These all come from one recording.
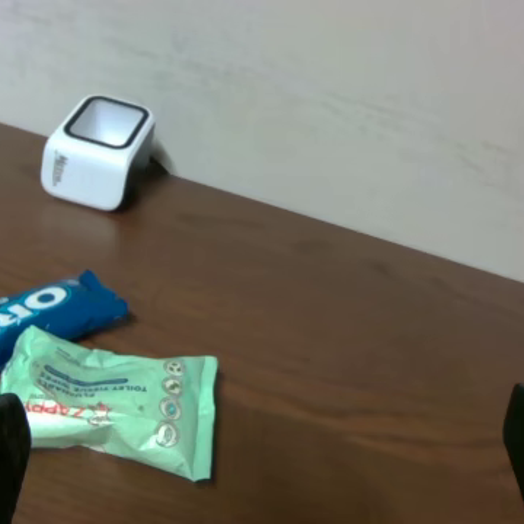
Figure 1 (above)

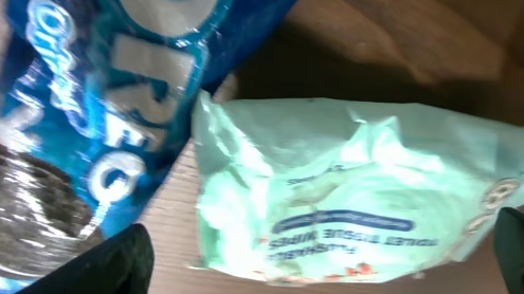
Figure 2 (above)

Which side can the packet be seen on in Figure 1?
left
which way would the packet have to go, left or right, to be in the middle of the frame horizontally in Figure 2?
left
